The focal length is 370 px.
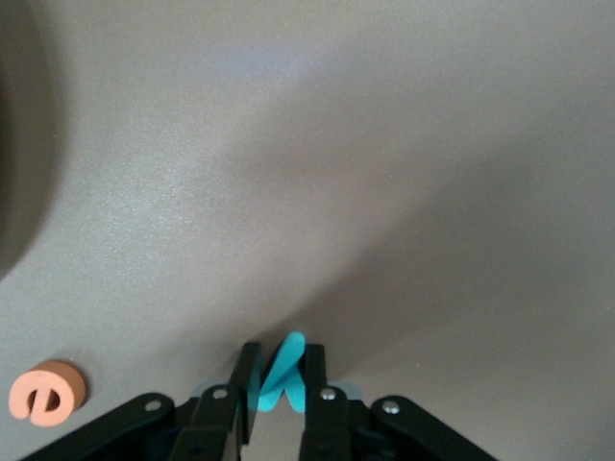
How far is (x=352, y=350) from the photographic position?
16.0 cm

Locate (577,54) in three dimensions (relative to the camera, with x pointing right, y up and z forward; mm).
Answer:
(104, 69, 143)

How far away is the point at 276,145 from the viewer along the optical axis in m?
0.15

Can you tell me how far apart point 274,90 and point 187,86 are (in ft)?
0.11

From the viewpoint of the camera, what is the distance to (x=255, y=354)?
147 millimetres

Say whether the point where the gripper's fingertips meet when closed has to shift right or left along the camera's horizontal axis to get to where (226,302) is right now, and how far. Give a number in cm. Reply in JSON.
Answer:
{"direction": "left", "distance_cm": 2.4}

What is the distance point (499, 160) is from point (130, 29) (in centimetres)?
15.2

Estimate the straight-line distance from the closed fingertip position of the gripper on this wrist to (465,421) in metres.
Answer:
0.09

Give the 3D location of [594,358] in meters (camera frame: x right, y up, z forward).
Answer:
(0.126, -0.056, 0.163)

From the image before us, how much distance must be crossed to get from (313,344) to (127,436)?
78mm

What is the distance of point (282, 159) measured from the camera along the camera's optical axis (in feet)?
0.48

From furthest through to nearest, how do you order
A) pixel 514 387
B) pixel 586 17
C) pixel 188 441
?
pixel 514 387
pixel 586 17
pixel 188 441

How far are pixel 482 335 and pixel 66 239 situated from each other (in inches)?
7.05

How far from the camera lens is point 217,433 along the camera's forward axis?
0.306 feet

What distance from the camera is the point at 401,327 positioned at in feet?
0.52

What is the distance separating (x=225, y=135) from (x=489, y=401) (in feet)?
0.53

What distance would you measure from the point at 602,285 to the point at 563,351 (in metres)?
0.03

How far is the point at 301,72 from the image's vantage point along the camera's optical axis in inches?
5.59

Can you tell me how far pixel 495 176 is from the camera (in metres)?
0.15

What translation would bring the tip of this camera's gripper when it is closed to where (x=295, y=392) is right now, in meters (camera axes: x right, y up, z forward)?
(0.005, -0.006, -0.012)

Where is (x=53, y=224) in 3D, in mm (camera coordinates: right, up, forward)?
(-104, 3, 149)

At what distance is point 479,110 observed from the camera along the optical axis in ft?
0.48

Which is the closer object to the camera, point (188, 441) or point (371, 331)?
point (188, 441)

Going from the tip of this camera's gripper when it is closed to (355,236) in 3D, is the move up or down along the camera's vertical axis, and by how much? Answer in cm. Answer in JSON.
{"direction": "up", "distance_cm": 5.8}

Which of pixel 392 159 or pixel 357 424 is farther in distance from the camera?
pixel 392 159

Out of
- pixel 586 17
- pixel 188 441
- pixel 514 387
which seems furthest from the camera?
pixel 514 387

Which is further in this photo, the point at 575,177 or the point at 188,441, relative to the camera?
the point at 575,177
